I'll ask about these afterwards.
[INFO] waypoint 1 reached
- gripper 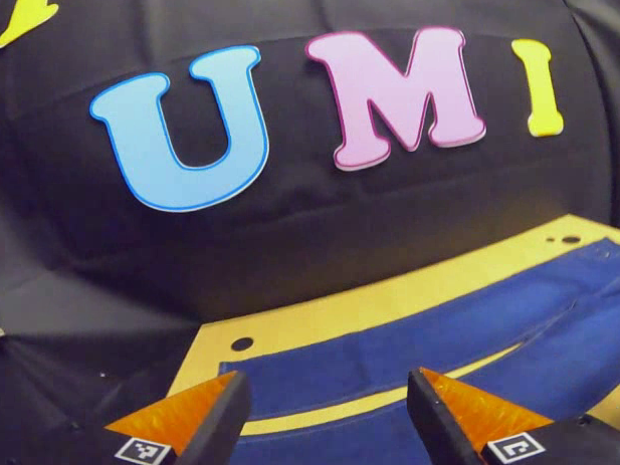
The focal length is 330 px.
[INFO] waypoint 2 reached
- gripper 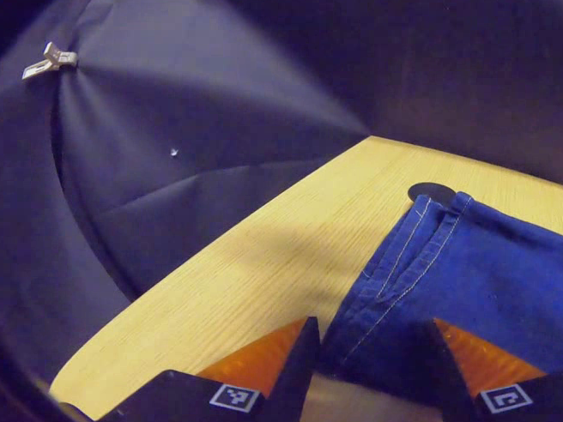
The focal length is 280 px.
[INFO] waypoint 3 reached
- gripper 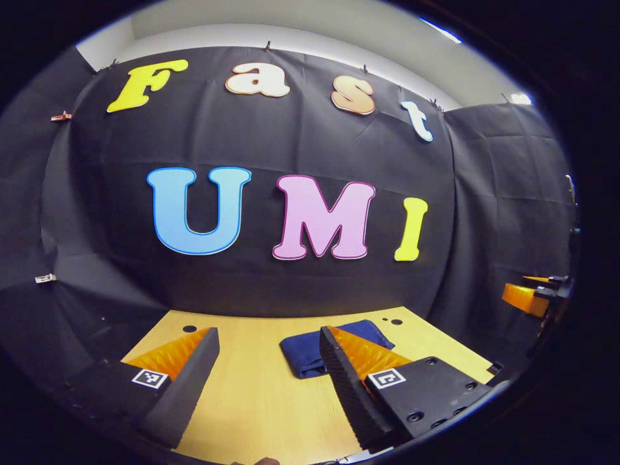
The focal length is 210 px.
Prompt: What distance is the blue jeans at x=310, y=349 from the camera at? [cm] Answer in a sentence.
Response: I'd estimate 53.2 cm.

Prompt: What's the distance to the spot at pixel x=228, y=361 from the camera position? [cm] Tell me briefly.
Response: 47.3 cm from the camera.

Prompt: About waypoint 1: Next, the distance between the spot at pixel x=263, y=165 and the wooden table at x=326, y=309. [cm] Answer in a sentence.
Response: I get 35.8 cm.

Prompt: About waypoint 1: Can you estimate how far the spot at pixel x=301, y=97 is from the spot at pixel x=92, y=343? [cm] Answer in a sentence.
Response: I get 75.6 cm.

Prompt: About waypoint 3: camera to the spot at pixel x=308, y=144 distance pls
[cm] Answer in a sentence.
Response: It's roughly 64.6 cm from the lens.

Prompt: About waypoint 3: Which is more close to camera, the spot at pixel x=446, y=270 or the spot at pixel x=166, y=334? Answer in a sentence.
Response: The spot at pixel x=166, y=334 sits closer.

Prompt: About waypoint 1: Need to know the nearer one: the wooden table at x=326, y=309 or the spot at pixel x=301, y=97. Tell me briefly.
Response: the spot at pixel x=301, y=97

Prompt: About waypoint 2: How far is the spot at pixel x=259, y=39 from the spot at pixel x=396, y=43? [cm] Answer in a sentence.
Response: I'd say 19.6 cm.

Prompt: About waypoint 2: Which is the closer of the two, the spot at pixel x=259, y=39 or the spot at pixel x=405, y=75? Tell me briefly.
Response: The spot at pixel x=405, y=75, by the look of it.

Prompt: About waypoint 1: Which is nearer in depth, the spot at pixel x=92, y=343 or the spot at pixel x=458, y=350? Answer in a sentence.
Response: The spot at pixel x=458, y=350 is in front.

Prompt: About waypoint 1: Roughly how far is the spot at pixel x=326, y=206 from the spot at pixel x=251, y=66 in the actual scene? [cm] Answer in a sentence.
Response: That's roughly 34.4 cm.

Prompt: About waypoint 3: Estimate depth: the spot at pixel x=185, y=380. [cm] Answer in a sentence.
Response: That's 6.0 cm.

